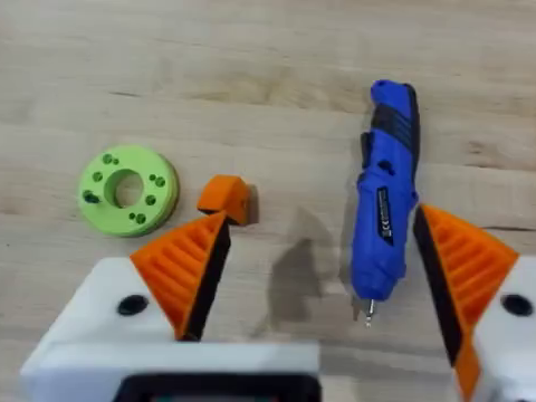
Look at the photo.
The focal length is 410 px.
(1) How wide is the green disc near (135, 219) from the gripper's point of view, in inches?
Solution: 3.6 in
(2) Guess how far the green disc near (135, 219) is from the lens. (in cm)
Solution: 37.9 cm
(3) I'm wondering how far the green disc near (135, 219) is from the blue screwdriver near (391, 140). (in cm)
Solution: 24.7 cm
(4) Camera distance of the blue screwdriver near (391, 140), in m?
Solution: 0.372 m
